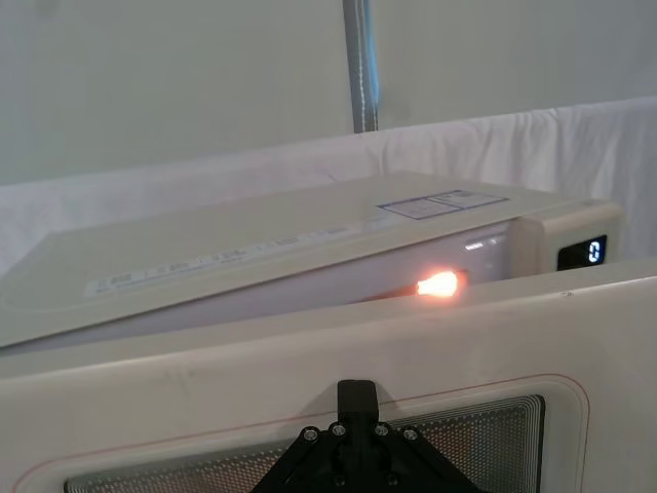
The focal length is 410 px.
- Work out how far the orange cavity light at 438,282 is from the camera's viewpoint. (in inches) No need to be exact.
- roughly 10 inches
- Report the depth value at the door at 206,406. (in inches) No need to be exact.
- roughly 7 inches
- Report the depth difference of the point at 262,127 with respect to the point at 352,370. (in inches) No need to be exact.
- roughly 24 inches
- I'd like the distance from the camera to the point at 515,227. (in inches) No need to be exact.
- roughly 11 inches
